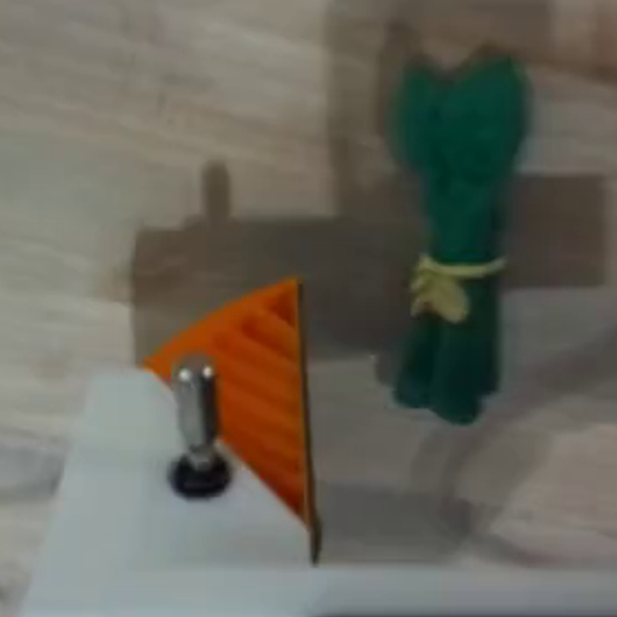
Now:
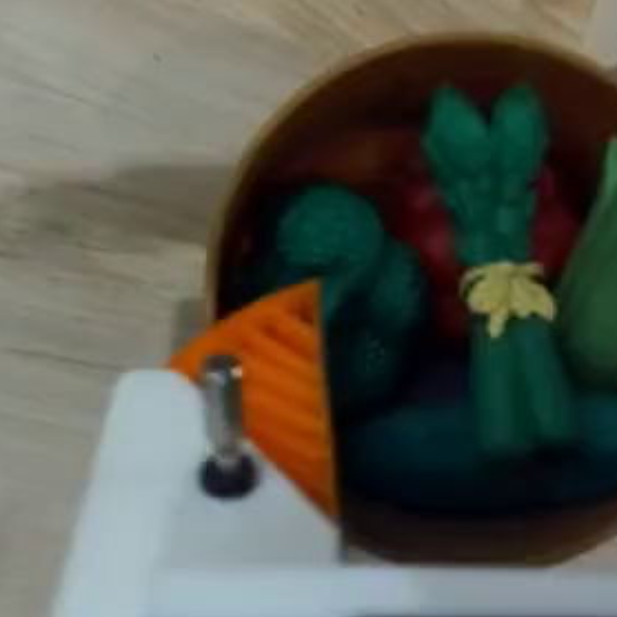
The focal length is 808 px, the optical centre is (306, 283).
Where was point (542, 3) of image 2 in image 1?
out of view
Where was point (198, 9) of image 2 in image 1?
out of view
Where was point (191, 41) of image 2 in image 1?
out of view
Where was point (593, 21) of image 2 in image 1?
out of view
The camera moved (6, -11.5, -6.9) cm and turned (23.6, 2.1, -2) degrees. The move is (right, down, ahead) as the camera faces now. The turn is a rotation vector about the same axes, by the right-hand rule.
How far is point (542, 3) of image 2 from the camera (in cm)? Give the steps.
Match in image 1: out of view, so can't triangulate
Depth: about 31.1 cm
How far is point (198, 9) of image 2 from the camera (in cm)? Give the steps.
Match in image 1: out of view, so can't triangulate
Depth: about 29.5 cm
